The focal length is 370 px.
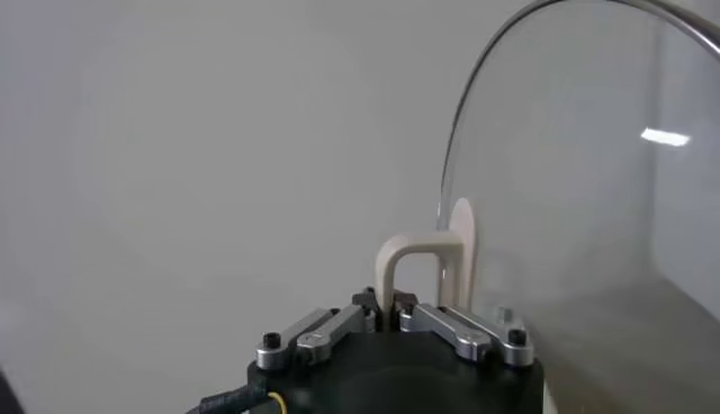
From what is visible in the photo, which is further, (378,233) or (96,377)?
(96,377)

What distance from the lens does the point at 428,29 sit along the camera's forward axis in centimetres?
51.5

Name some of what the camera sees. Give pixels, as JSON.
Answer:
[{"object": "glass disc", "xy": [575, 169]}]

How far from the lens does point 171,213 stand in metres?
0.689

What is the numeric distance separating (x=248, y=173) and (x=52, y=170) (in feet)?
1.353

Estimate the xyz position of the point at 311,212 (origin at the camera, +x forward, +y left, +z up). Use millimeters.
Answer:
(633, 90, -3)

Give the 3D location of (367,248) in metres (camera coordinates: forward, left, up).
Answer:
(0.640, -0.006, -0.065)

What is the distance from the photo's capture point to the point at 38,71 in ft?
2.128

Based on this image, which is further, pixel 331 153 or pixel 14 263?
pixel 14 263

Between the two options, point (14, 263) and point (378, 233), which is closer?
point (378, 233)

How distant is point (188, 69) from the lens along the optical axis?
59.5cm

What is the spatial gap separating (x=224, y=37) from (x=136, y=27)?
0.154 metres

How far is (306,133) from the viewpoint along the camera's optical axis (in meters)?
0.590

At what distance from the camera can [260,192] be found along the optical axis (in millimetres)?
639

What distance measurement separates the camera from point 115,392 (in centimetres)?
84.3

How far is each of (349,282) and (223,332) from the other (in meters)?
0.298

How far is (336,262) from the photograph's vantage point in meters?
0.656

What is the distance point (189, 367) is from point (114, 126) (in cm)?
50.9
